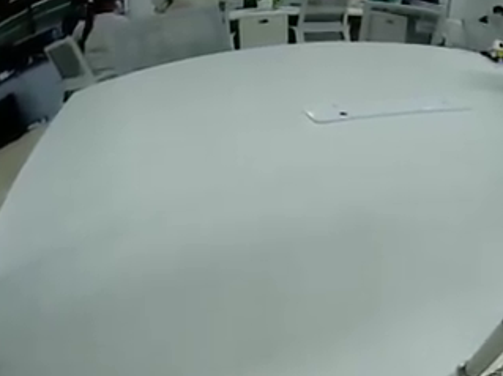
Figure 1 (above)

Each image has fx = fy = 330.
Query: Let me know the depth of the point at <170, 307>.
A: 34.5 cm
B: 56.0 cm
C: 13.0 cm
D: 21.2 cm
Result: D
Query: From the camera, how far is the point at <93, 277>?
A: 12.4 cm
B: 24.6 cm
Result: B
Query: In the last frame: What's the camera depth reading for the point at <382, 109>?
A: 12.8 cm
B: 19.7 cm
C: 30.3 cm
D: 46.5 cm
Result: D
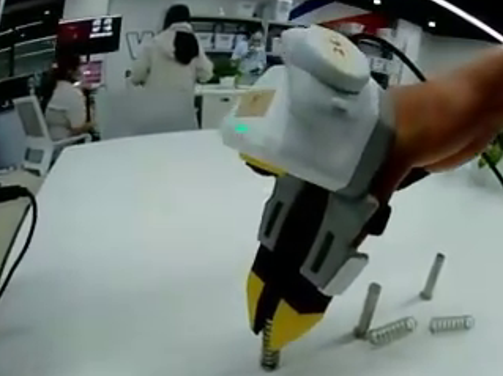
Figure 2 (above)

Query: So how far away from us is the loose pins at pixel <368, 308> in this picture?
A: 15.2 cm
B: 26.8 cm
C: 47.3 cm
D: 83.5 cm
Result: B
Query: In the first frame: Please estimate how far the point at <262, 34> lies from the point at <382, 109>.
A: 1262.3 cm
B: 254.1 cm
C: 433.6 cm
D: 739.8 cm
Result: B
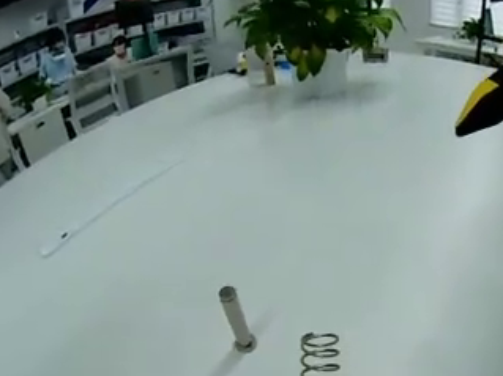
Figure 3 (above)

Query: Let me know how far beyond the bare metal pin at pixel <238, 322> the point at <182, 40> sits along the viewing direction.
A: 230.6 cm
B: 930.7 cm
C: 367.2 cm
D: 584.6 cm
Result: D
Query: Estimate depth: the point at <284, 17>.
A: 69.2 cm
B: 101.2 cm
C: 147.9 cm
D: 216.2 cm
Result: A
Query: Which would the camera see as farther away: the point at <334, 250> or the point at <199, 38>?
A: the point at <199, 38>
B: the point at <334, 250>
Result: A
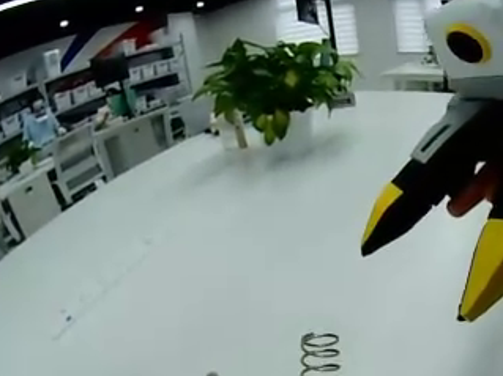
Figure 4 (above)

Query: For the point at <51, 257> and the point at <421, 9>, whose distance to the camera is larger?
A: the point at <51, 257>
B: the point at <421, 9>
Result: B
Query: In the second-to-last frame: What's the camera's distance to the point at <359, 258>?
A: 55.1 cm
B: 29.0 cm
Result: B
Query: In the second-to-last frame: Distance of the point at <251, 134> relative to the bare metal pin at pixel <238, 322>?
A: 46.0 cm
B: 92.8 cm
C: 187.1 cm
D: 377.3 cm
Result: A
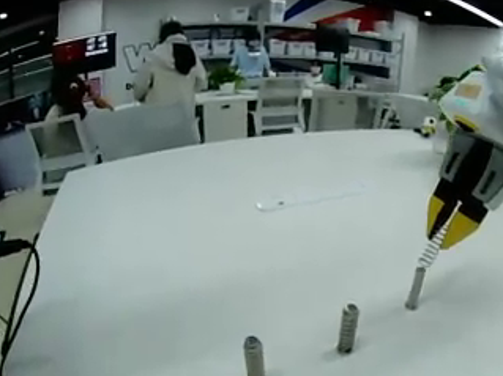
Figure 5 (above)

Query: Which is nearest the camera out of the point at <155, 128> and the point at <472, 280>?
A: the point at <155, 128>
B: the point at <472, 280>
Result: B
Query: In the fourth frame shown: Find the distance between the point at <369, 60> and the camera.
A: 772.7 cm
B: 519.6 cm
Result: B
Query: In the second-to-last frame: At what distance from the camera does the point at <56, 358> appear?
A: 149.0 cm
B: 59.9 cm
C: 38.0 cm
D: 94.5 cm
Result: C
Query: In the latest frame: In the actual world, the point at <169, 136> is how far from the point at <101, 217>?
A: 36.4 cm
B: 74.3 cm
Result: B
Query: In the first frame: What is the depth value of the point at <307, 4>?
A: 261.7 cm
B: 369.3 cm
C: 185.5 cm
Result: A
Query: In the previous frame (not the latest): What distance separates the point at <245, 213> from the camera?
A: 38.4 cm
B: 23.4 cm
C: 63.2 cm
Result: C
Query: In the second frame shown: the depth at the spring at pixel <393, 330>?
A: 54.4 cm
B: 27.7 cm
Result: B
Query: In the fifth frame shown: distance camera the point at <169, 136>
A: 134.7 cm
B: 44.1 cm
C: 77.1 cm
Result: A
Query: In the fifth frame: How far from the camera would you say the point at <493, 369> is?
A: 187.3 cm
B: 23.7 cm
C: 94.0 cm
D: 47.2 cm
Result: B
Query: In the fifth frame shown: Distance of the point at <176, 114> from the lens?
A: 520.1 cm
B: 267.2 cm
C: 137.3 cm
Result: C
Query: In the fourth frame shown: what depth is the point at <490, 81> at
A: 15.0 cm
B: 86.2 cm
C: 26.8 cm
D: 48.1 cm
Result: A
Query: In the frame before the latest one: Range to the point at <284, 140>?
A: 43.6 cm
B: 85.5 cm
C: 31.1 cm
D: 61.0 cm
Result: B
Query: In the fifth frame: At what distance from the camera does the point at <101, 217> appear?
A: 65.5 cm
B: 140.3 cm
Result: A
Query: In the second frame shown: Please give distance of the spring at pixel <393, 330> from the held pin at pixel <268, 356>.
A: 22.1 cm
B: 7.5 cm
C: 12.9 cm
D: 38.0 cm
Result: C
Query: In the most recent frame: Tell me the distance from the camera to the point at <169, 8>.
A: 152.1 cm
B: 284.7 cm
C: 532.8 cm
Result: C
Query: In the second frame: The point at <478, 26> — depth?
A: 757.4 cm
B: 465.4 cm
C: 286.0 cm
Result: B
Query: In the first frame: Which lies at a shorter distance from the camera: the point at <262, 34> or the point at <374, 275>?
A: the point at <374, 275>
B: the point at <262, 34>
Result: A
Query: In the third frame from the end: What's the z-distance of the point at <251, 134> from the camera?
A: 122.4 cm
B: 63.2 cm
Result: B
